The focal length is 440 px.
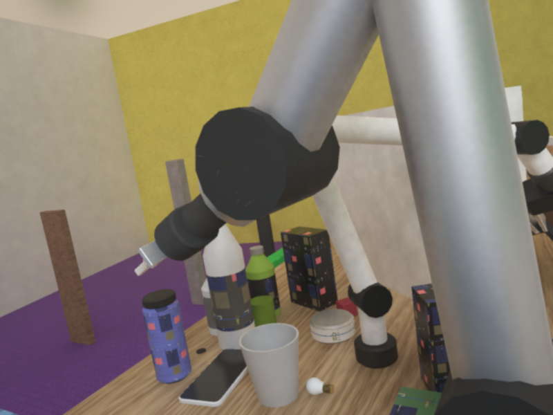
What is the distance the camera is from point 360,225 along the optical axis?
1101mm

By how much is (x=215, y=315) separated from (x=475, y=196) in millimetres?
632

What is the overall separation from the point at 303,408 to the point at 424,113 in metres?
0.484

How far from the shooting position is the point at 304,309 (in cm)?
97.8

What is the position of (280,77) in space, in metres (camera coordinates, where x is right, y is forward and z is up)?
(0.003, 0.368, 0.110)

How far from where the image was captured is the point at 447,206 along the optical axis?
1.034ft

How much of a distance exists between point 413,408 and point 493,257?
32.9 centimetres

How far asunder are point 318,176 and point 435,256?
13.9cm

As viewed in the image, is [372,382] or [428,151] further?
[372,382]

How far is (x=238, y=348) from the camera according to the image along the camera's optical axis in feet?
2.736

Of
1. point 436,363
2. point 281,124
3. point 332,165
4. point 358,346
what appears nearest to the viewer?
point 281,124

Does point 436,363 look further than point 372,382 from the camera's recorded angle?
No

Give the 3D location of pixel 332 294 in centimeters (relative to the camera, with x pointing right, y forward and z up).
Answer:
(12.6, 97.4, -19.6)

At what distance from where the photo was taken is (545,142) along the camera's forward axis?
26.73 inches

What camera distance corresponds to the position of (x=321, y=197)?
2.155 ft

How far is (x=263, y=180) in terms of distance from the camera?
0.382 m

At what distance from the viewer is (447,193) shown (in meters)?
0.313
